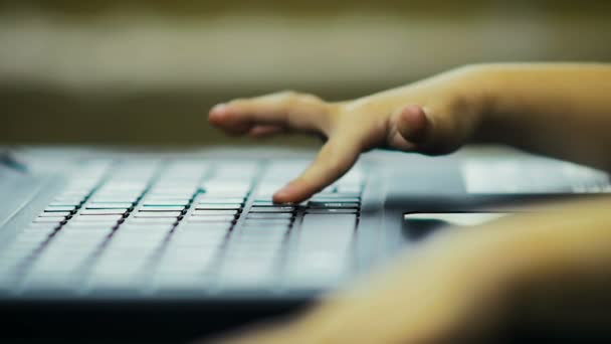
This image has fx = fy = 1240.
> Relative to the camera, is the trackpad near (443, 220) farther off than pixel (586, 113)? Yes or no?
No
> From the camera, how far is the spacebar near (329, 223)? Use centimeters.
~40.7 centimeters
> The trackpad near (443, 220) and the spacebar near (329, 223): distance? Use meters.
~0.038 meters
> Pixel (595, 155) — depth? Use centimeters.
~48.9 centimeters
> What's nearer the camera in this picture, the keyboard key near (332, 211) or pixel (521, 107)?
The keyboard key near (332, 211)
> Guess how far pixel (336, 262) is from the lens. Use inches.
~14.4 inches
